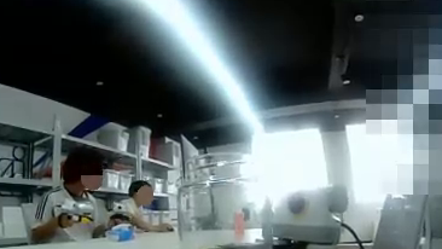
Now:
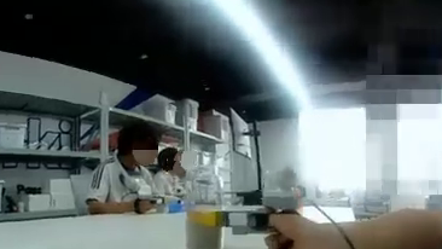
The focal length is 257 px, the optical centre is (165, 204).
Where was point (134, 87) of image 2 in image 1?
[88, 114]
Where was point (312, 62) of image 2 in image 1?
[265, 88]
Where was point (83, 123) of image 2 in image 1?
[37, 151]
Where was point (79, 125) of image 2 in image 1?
[32, 152]
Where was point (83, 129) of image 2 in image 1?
[36, 157]
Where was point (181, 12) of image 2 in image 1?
[137, 39]
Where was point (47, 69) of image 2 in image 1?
[4, 93]
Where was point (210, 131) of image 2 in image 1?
[162, 157]
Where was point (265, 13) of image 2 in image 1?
[219, 41]
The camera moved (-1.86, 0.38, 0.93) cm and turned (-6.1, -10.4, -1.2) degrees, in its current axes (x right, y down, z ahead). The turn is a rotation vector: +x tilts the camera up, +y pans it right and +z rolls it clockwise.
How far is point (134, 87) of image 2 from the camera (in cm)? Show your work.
Match in image 1: (88, 114)
Lens distortion: too large to triangulate
Estimated depth ≈ 370.2 cm
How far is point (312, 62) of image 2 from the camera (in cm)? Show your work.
Match in image 1: (265, 88)
Lens distortion: too large to triangulate
Estimated depth ≈ 303.8 cm
